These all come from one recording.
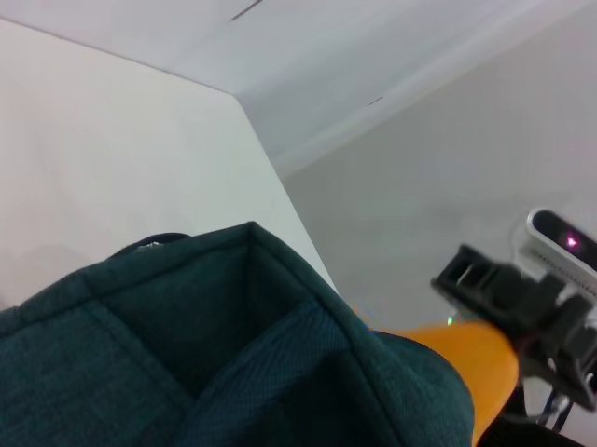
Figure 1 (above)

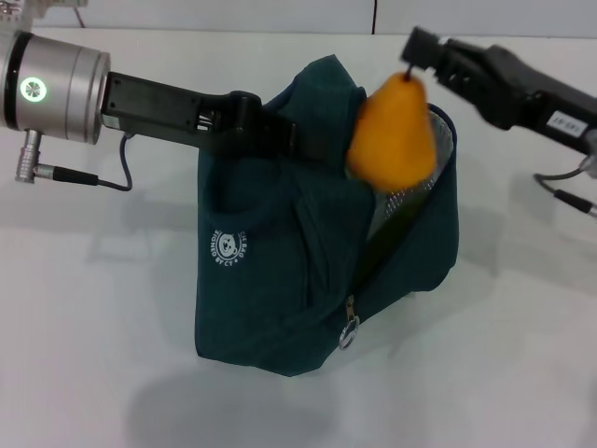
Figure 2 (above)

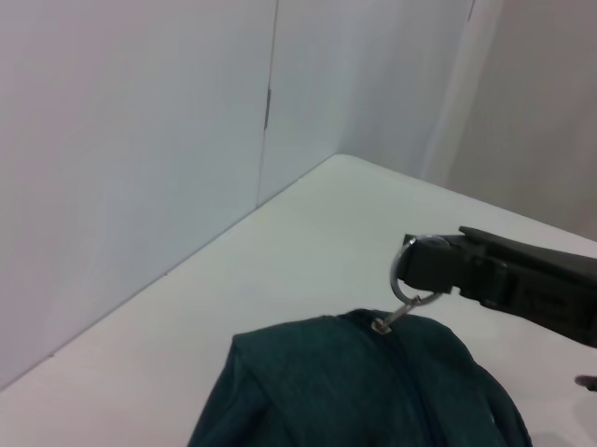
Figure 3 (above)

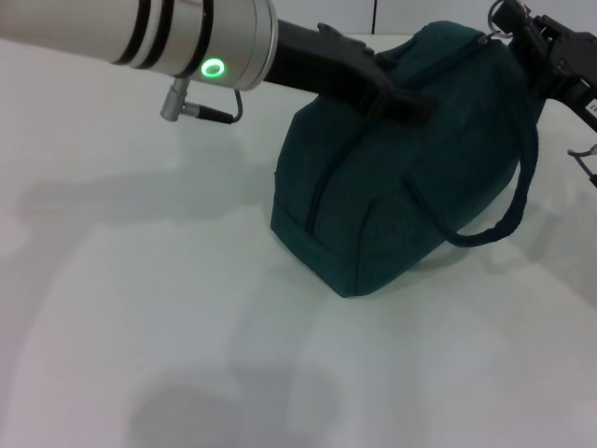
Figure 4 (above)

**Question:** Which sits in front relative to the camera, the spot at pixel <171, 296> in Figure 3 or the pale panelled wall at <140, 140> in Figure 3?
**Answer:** The pale panelled wall at <140, 140> in Figure 3 is the nearer one.

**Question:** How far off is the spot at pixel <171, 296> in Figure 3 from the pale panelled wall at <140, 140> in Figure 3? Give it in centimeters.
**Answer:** 16 centimetres

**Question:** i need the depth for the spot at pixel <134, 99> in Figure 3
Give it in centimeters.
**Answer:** 41 centimetres, roughly.

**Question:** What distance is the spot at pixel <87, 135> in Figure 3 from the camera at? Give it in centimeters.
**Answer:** About 39 centimetres.

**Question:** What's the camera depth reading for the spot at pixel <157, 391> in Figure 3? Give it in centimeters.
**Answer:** I'd estimate 43 centimetres.

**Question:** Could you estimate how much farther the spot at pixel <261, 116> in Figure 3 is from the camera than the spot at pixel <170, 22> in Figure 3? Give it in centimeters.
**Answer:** My estimate is 17 centimetres.

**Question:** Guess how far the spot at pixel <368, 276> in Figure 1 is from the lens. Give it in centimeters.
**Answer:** Approximately 168 centimetres.

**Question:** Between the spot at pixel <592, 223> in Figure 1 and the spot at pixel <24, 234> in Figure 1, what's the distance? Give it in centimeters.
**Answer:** That's roughly 149 centimetres.

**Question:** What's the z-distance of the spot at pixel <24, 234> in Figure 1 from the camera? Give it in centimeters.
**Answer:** I'd say 36 centimetres.

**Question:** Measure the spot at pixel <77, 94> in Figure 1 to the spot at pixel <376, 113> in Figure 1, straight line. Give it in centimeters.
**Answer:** 97 centimetres

